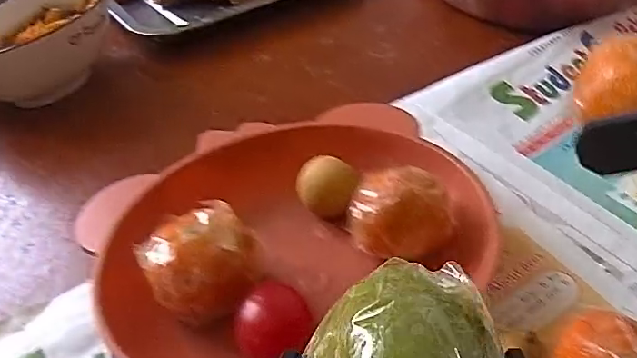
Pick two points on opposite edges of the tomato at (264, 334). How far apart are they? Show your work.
Real size ~ 2.8 cm
Endpoints: (246, 357), (298, 292)
Apparent size = sqrt((298 - 246)**2 + (357 - 292)**2) = 83 px
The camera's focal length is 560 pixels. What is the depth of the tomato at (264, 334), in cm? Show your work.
Distance = focal length * real size / apparent size = 560 * 2.8 / 83 = 18.9 cm
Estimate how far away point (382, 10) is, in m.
0.410
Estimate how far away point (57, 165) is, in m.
0.272
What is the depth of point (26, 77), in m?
0.278
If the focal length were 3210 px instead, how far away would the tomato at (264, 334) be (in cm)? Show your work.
Distance = focal length * real size / apparent size = 3210 * 2.8 / 83 = 108.3 cm
